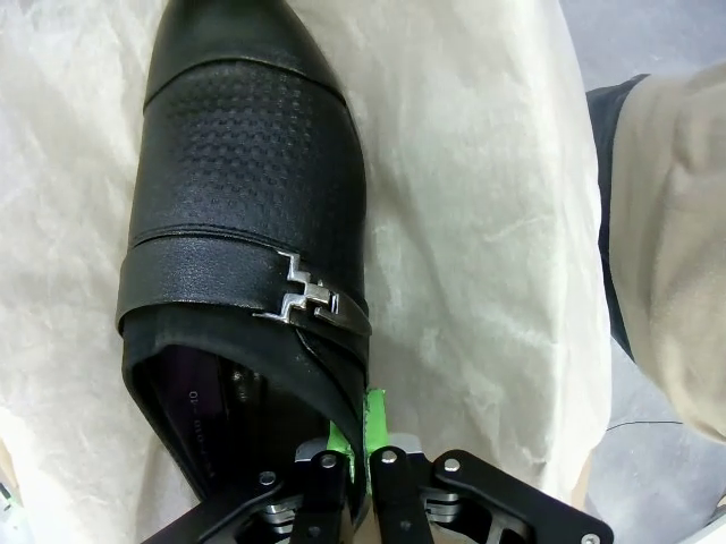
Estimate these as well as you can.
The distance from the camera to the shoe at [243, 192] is 10.8 centimeters.
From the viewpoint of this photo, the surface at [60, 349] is 15.0 centimeters away.
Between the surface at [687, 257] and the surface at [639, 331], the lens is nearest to the surface at [687, 257].
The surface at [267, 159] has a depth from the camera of 11.3 centimeters.
